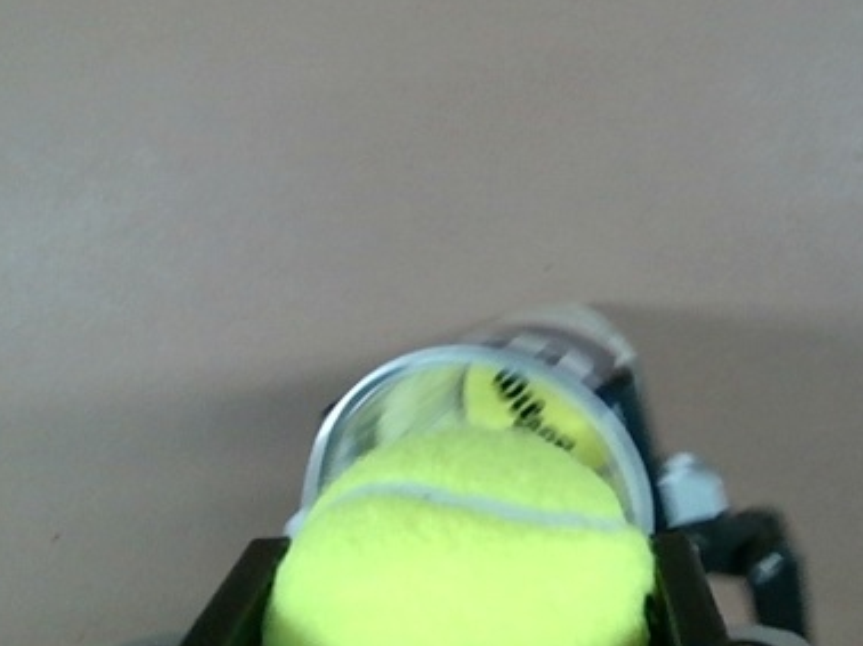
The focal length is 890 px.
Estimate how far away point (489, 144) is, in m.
0.400
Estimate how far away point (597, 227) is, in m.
0.395
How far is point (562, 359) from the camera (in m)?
0.217
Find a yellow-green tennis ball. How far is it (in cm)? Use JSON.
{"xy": [460, 635], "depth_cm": 11.5}
